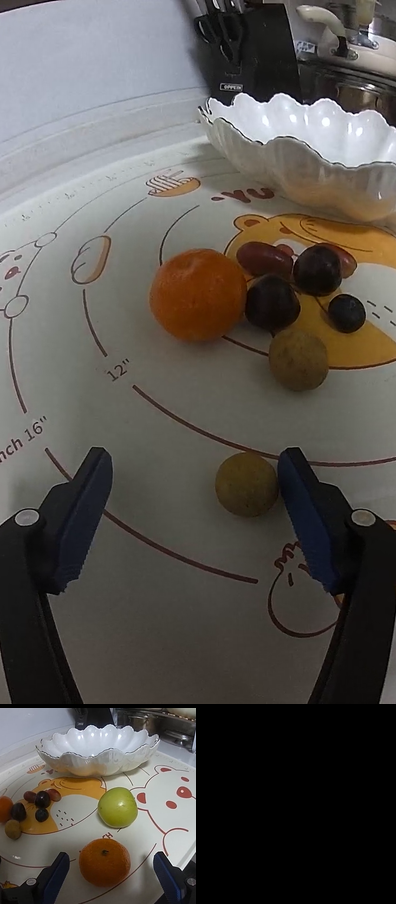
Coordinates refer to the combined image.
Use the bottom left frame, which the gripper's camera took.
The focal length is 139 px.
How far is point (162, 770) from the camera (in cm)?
29.9
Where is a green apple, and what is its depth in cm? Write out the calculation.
Position in the image: (117, 807)
Edge pixels: (110, 789), (123, 827)
Apparent size = √((123 - 110)² + (827 - 789)²) = 40 px
Actual size ≈ 4.7 cm
Depth = focal length · actual size / apparent size = 139 · 4.7 / 40 = 16.3 cm
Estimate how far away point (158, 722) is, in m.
0.491
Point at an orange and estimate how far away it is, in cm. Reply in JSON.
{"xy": [104, 862], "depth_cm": 10.8}
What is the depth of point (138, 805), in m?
0.209
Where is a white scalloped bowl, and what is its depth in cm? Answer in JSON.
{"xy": [131, 756], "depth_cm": 20.9}
